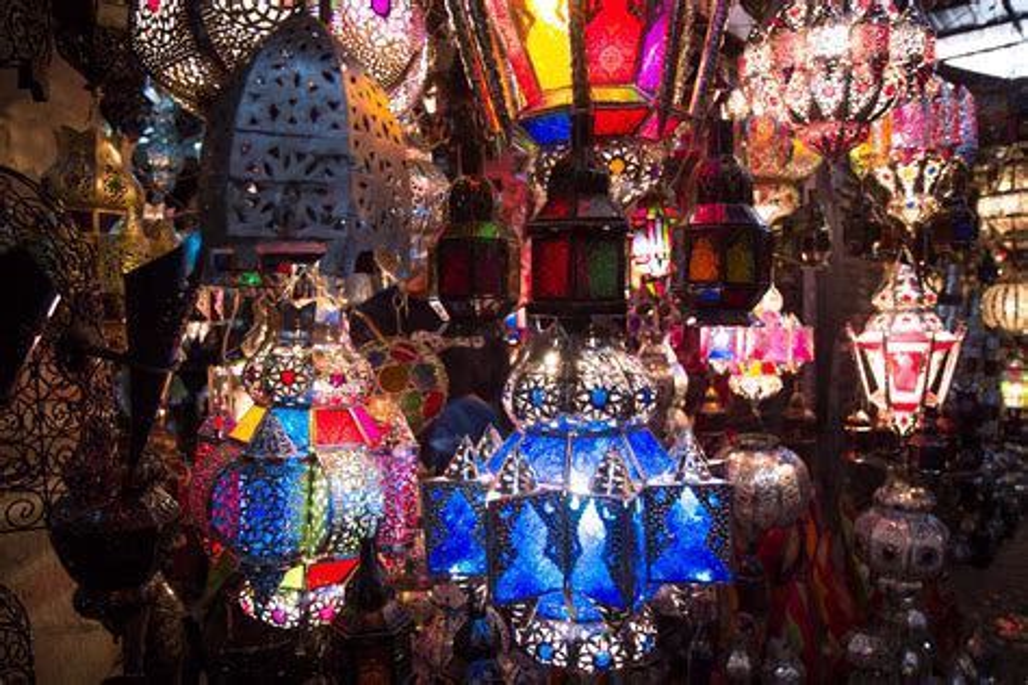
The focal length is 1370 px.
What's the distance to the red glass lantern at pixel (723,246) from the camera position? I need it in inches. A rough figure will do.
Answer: 82 in from the camera.
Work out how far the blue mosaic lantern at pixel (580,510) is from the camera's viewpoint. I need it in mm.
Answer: 1699 mm, roughly.
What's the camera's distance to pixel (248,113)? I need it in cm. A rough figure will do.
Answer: Somewhere near 147 cm.
